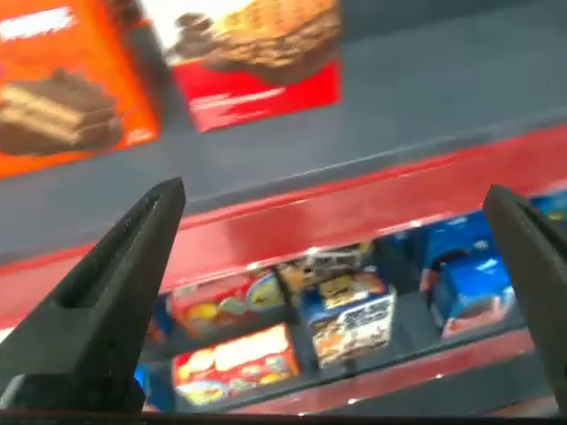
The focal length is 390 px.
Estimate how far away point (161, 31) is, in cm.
20.3
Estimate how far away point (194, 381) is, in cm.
49.1
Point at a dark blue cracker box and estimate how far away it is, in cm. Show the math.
Position in the image: (349, 301)
Edges: (309, 329), (395, 300)
Apparent size = sqrt((395 - 309)**2 + (329 - 300)**2) = 91 px
Physical size ~ 10.9 cm
Distance = focal length * physical size / apparent size = 390 * 10.9 / 91 = 46.7 cm
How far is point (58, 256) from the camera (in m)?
0.220
